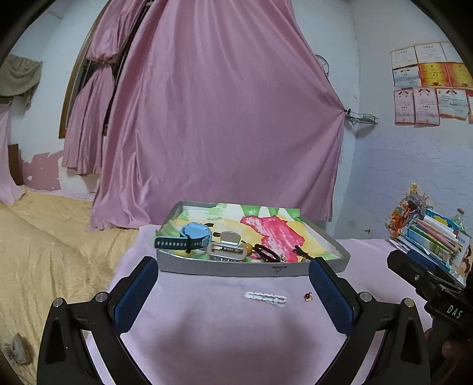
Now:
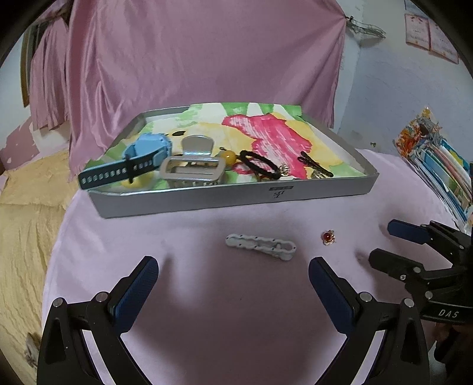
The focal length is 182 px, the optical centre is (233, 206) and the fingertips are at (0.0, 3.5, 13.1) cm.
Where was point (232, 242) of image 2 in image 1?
[249, 296]
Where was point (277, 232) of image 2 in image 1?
[275, 292]
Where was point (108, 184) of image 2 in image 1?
[173, 250]
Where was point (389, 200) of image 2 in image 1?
[362, 276]
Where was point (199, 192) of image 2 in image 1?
[230, 265]
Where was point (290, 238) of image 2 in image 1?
[283, 295]
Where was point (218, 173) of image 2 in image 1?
[243, 256]
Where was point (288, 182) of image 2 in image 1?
[284, 263]
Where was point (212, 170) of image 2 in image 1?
[237, 254]
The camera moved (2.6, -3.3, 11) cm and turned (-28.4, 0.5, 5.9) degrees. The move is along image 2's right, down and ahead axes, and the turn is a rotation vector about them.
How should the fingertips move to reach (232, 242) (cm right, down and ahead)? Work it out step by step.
Match in image 1: (249, 296)
Lens distortion: too large to triangulate
Estimated depth ≈ 14.7 cm
Right of the camera = (x - centre x) × depth / focal length = (232 - 233) × 14.7 / 182 = -0.1 cm
Down from the camera = (y - centre y) × depth / focal length = (242 - 206) × 14.7 / 182 = 2.9 cm
Offset = (right, down, depth) - fingertips = (-0.1, 2.9, 14.7) - (0.0, 3.5, 13.1) = (-0.1, -0.6, 1.6) cm
Between the fingers? no
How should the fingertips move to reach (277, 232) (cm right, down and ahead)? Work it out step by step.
Match in image 1: (275, 292)
Lens distortion: too large to triangulate
Estimated depth ≈ 15.8 cm
Right of the camera = (x - centre x) × depth / focal length = (277 - 233) × 15.8 / 182 = 3.8 cm
Down from the camera = (y - centre y) × depth / focal length = (232 - 206) × 15.8 / 182 = 2.3 cm
Offset = (right, down, depth) - fingertips = (3.8, 2.3, 15.8) - (0.0, 3.5, 13.1) = (3.8, -1.2, 2.7) cm
Between the fingers? no
